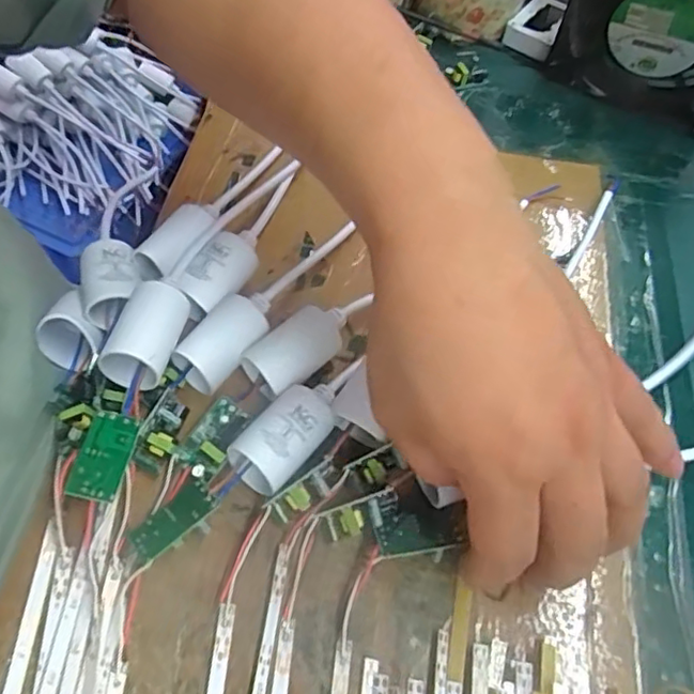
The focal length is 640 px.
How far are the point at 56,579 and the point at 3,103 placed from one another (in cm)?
61.7

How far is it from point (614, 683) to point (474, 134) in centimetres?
21.8

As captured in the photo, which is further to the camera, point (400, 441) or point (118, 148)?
point (118, 148)

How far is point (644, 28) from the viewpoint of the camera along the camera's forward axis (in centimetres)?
38.3

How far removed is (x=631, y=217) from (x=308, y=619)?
0.959 ft

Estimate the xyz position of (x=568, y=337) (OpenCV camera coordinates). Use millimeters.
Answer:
(73, -4, 211)

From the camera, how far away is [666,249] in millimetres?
376

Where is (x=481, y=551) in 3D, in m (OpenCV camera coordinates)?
(0.047, 0.070, 0.229)

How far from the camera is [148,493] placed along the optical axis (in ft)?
0.975

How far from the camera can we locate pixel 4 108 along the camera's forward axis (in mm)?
697

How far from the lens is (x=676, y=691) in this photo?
0.867ft

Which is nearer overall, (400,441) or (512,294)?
(512,294)

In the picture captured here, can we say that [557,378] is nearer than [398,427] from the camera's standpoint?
Yes

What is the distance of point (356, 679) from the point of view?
0.261 meters

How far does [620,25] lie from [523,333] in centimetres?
29.9

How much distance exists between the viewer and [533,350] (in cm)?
20.2

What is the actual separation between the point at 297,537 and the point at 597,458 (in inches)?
5.10

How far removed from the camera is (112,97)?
75.8 cm

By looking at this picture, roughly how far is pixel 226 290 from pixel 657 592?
0.238 m

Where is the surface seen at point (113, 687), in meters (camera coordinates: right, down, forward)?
(-0.088, 0.127, 0.257)

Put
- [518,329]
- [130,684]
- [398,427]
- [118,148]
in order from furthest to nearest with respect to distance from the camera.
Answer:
1. [118,148]
2. [130,684]
3. [398,427]
4. [518,329]

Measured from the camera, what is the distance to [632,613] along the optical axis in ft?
0.909

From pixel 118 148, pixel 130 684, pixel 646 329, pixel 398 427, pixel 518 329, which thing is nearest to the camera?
pixel 518 329
